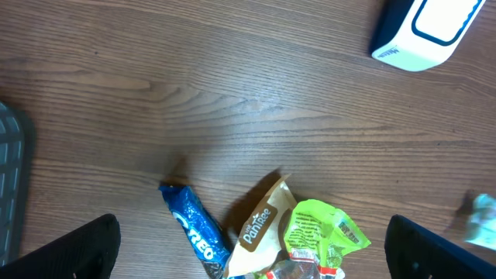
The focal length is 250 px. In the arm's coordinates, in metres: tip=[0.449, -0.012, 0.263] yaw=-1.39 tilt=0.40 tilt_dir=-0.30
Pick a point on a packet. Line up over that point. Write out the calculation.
Packet: pixel (200, 227)
Going straight down, the gripper lands at: (211, 144)
Gap right in the picture ≈ -0.017 m
Gap up in the picture ≈ -0.103 m
Picture right, in the arm's axes = (cos(yaw), sin(yaw)) = (cos(-1.39), sin(-1.39)) = (0.180, -0.984)
Picture up, in the arm's axes = (-sin(yaw), cos(yaw)) = (0.984, 0.180)
Move = gap right · picture right + gap up · picture up = -0.017 · (0.180, -0.984) + (-0.103) · (0.984, 0.180) = (-0.104, -0.002) m
Goal = tip + move = (0.449, -0.012) + (-0.104, -0.002) = (0.345, -0.014) m
Distance to move = √((-0.104)² + (-0.002)²) = 0.104 m
Lined up before the move (within 0.02 m)? 0.104 ≥ 0.02, so no
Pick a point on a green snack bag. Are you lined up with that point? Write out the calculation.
Green snack bag: pixel (324, 235)
Going straight down, the gripper lands at: (211, 144)
Gap right in the picture ≈ 0.134 m
Gap up in the picture ≈ -0.105 m
Picture right, in the arm's axes = (cos(yaw), sin(yaw)) = (cos(-1.39), sin(-1.39)) = (0.180, -0.984)
Picture up, in the arm's axes = (-sin(yaw), cos(yaw)) = (0.984, 0.180)
Move = gap right · picture right + gap up · picture up = 0.134 · (0.180, -0.984) + (-0.105) · (0.984, 0.180) = (-0.079, -0.151) m
Goal = tip + move = (0.449, -0.012) + (-0.079, -0.151) = (0.370, -0.163) m
Distance to move = √((-0.079)² + (-0.151)²) = 0.170 m
Lined up (within 0.02 m)? 0.170 ≥ 0.02, so no
